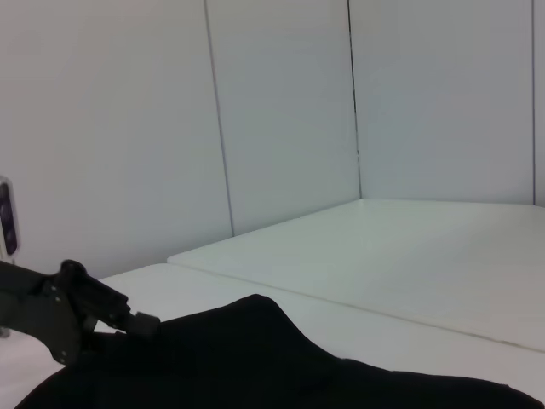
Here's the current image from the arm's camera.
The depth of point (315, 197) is 1193 millimetres.
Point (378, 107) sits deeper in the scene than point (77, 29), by 393 millimetres.
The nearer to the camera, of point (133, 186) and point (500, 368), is point (500, 368).
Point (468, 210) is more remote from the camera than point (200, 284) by 310 millimetres.
